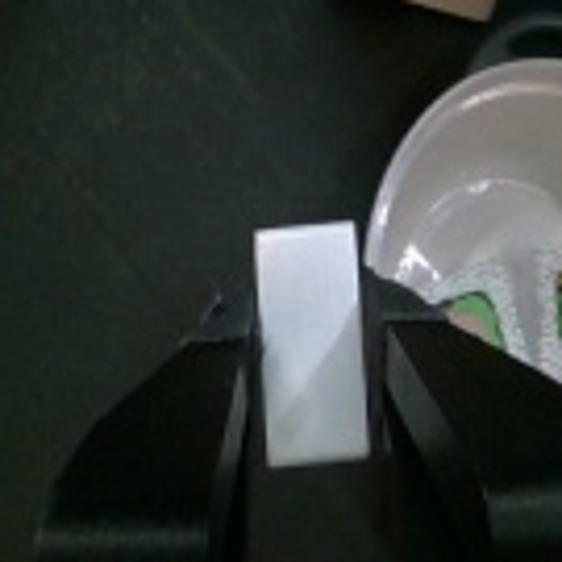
Q1. Does the gap between the lens and the spot at pixel 305,480 exceed 0.18 metres?
A1. yes

Q2. Depth reading at the spot at pixel 285,247, in m?
A2. 0.129 metres

Q3. Find out if the spot at pixel 93,110 is farther than 0.7 metres from the camera
A3. no

Q4. Q: distance between the spot at pixel 285,247 and the spot at pixel 543,68, in m?
A4. 0.124 metres

